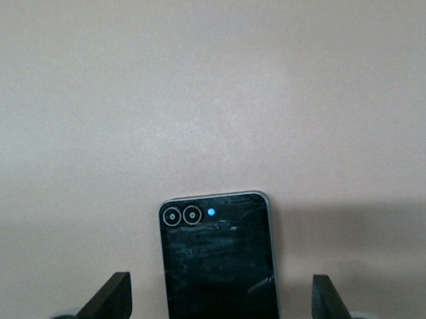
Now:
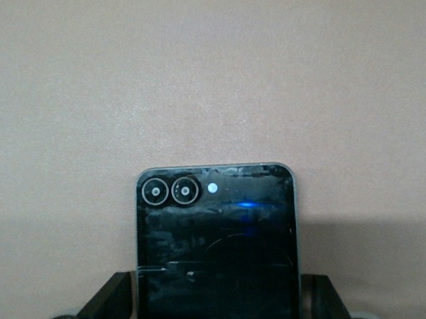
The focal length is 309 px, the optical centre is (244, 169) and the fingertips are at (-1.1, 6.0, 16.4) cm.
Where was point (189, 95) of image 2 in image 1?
[191, 142]
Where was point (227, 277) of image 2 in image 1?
[225, 272]
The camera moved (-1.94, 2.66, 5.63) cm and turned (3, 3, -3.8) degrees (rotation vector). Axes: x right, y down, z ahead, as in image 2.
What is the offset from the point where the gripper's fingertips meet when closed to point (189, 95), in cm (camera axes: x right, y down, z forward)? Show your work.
Match in image 1: (191, 142)
Lens distortion: small
Corrected for the turn = (191, 142) rotated by (-3, -3, 3.8) degrees = (176, 154)
Parallax in y = 154 - 95 = 59 px
Pixels from centre = 154 - 169 = -15 px
Depth = (focal length * move down - pixels from centre * move ahead) / parallax = (309 * 2.66 - (-15) * 5.63) / 59 = (821.94 - (-84.45)) / 59 = 906.39 / 59 = 15.4 cm
Right of the camera = (x - centre x) * depth / focal length = (189 - 244) * 15.4 / 309 = -2.7 cm
Down from the camera = (y - centre y) * depth / focal length = (95 - 169) * 15.4 / 309 = -3.7 cm
Offset = (right, down, depth) - fingertips = (-2.7, -3.7, 15.4) - (-1.1, 6.0, 16.4) = (-1.6, -9.7, -1.0) cm
Between the fingers? no
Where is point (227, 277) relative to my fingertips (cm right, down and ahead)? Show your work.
Match in image 1: (225, 272)
Lens distortion: small
Corrected for the turn = (225, 272) rotated by (-3, -3, 3.8) degrees = (201, 289)
Parallax in x = 201 - 227 = -26 px
Pixels from centre = 201 - 244 = -43 px
Depth = (focal length * move right - pixels from centre * move ahead) / parallax = (309 * (-1.94) - (-43) * 5.63) / (-26) = (-599.46 - (-242.09)) / (-26) = -357.37 / (-26) = 13.7 cm
Right of the camera = (x - centre x) * depth / focal length = (227 - 244) * 13.7 / 309 = -0.8 cm
Down from the camera = (y - centre y) * depth / focal length = (277 - 169) * 13.7 / 309 = 4.8 cm
Offset = (right, down, depth) - fingertips = (-0.8, 4.8, 13.7) - (-1.1, 6.0, 16.4) = (0.3, -1.2, -2.7) cm
Between the fingers? maybe
